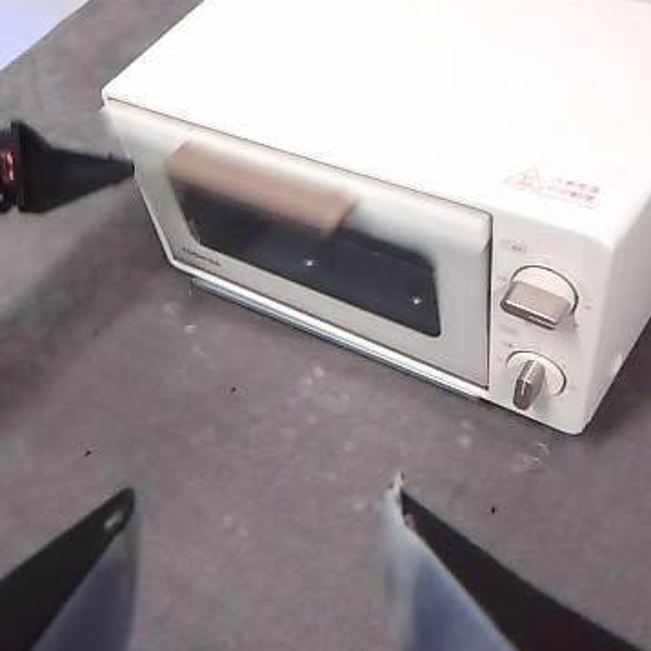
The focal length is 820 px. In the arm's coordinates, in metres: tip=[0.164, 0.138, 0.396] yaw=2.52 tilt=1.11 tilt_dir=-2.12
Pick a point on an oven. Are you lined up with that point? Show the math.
Oven: at (450, 99)
Spot straight below the gripper: below the image
Gap right in the image ~ 0.090 m
Gap up in the image ~ 0.369 m
Image right, in the arm's axes = (cos(yaw), sin(yaw)) = (cos(2.52), sin(2.52)) = (-0.813, 0.582)
Image up, in the arm's axes = (-sin(yaw), cos(yaw)) = (-0.582, -0.813)
Move = gap right * image right + gap up * image up = 0.090 * (-0.813, 0.582) + 0.369 * (-0.582, -0.813) = (-0.288, -0.248) m
New position = tip + move = (0.164, 0.138) + (-0.288, -0.248) = (-0.124, -0.110) m
Length of the move = sqrt((-0.288)**2 + (-0.248)**2) = 0.380 m
Lined up (within 0.02 m)? 0.380 >= 0.02, so no
